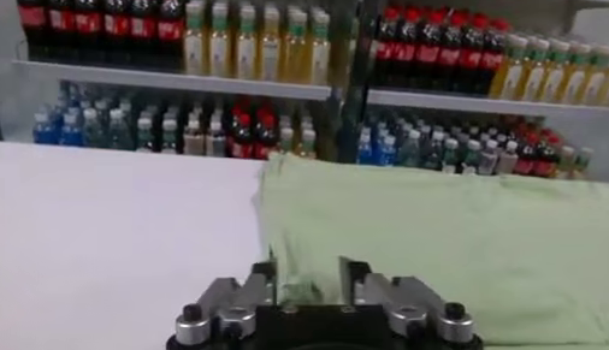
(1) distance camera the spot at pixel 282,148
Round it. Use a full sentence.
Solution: In camera coordinates, the spot at pixel 282,148 has a depth of 4ft.
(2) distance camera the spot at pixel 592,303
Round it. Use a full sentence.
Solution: In camera coordinates, the spot at pixel 592,303 has a depth of 1ft.
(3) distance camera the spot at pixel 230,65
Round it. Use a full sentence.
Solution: In camera coordinates, the spot at pixel 230,65 has a depth of 4ft.
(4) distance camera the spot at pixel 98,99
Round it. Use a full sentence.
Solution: In camera coordinates, the spot at pixel 98,99 has a depth of 4ft.
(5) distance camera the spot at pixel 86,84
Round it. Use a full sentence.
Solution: In camera coordinates, the spot at pixel 86,84 has a depth of 4ft.
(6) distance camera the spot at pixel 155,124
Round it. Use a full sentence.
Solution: In camera coordinates, the spot at pixel 155,124 has a depth of 4ft.
